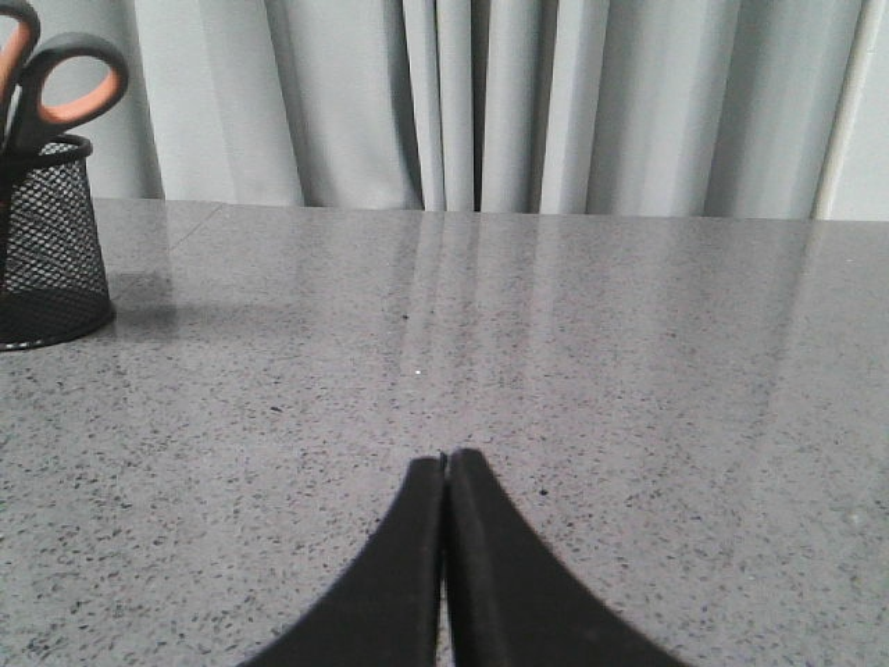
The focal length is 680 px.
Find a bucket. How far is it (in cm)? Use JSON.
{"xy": [47, 243], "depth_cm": 34.7}
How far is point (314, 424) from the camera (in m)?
0.300
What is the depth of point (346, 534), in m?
0.238
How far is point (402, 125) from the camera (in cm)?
64.8
